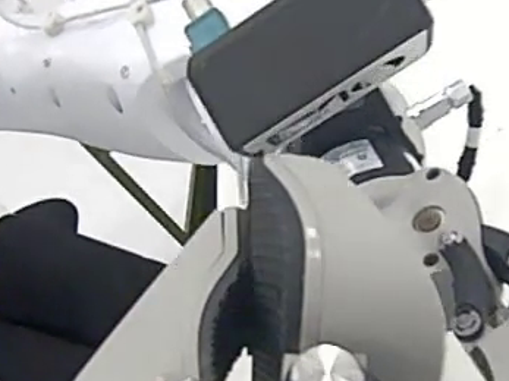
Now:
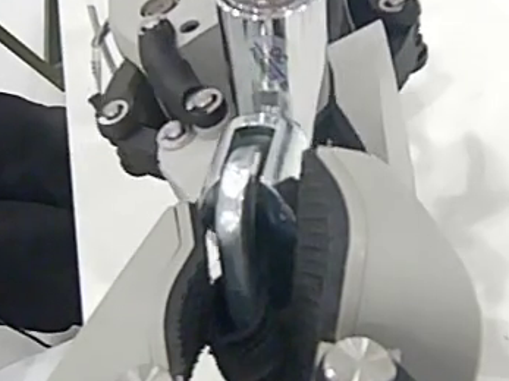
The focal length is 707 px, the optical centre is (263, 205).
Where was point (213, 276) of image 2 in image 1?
moved
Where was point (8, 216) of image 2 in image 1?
hidden
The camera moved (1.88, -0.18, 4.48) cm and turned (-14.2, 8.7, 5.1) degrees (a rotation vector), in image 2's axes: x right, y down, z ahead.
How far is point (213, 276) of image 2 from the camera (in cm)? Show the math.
In image 1: it moved, so can't triangulate
Estimated depth ~ 11.8 cm
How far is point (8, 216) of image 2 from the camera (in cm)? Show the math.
In image 1: hidden, so can't triangulate
Estimated depth ~ 76.3 cm
